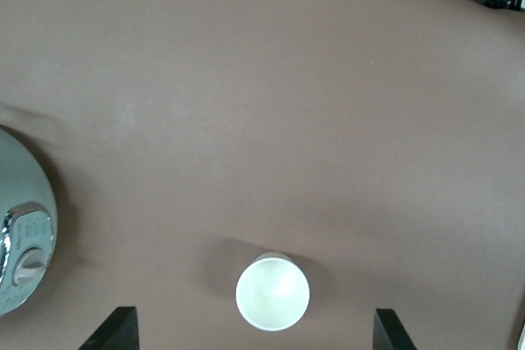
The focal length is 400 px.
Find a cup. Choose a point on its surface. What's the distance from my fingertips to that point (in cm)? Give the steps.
Where the fingertips would meet: at (255, 330), depth ≈ 16.4 cm
Cup: at (273, 287), depth ≈ 42.5 cm
Forward = object depth − fingertip depth = 42.5 − 16.4 = 26.1 cm
Right of the fingertips ≈ 0.3 cm
Down from the fingertips ≈ 5.3 cm
Distance = √(forward² + right² + down²) = √(26.1² + 0.3² + 5.3²) = 26.6 cm
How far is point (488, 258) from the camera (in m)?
0.505
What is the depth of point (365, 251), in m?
0.502
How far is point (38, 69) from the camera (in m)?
0.488
